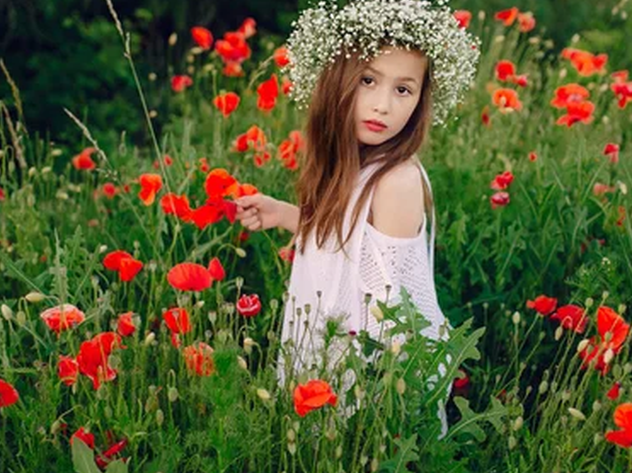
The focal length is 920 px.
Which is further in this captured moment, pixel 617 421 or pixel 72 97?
pixel 72 97

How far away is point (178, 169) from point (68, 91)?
2745mm

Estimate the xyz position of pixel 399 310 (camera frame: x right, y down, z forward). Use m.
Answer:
(0.18, 0.16, 2.02)

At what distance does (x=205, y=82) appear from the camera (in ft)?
16.7

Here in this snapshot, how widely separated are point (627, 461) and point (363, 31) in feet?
4.01

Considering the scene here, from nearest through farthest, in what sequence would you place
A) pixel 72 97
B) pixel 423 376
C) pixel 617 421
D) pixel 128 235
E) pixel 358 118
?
pixel 617 421
pixel 423 376
pixel 358 118
pixel 128 235
pixel 72 97

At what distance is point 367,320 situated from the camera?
7.69ft

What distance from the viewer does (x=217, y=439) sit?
1688 mm

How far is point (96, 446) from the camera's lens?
1.93 metres

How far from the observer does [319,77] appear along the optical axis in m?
2.46

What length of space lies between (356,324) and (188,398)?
522 millimetres

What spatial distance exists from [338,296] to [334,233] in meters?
0.16

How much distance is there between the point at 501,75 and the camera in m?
3.34

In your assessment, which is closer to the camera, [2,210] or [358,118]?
[358,118]

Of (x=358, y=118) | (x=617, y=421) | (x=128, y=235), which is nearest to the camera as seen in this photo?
(x=617, y=421)

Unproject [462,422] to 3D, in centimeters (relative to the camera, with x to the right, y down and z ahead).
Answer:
(31, 40, 195)

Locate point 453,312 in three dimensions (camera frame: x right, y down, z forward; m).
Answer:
(0.41, 0.23, 2.73)

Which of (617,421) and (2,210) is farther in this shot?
(2,210)

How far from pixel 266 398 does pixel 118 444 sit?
12.3 inches

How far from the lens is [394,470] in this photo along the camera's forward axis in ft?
5.91

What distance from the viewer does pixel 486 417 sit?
1.92 metres

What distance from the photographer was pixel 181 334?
1989mm

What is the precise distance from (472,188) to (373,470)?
62.1 inches
